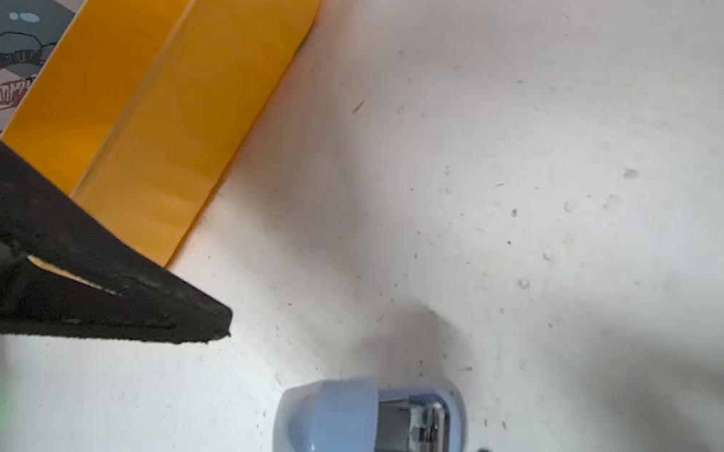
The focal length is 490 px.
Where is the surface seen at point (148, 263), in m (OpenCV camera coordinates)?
(-0.054, 0.009, 0.139)

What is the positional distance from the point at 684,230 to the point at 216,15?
223 millimetres

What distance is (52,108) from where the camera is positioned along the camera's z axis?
1.197 feet

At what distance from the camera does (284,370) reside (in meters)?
0.217

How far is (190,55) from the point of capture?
0.247 m

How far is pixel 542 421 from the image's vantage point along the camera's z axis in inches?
5.59

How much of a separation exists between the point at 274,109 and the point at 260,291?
103mm

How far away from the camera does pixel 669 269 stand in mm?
129

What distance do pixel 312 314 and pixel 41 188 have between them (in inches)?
4.41

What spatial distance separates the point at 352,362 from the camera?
0.639 feet

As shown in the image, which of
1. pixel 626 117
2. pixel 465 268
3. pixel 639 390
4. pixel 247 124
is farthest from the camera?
pixel 247 124

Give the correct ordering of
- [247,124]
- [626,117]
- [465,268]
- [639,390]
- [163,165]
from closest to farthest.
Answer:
[639,390] → [626,117] → [465,268] → [163,165] → [247,124]

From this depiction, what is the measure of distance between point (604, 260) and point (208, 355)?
0.625ft

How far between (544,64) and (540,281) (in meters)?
0.080

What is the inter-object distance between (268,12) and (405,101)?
3.82 inches

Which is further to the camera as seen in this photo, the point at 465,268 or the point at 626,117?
the point at 465,268

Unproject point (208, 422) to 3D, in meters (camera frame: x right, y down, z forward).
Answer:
(-0.066, 0.082, 0.238)

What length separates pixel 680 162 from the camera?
134 mm

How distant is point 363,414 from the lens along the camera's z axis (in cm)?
13.5

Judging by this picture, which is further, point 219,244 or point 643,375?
point 219,244

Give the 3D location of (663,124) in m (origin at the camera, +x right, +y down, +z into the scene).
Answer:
(0.096, -0.030, 0.141)

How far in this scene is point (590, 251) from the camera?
5.73 inches

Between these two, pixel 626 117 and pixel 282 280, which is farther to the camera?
pixel 282 280
